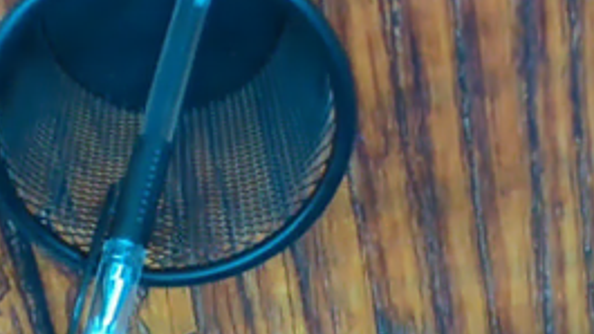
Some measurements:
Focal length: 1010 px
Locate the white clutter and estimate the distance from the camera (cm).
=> I can't tell, because I don't see any white clutter.
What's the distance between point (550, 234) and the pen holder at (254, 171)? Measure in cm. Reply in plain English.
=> The distance from point (550, 234) to the pen holder at (254, 171) is 13.6 cm.
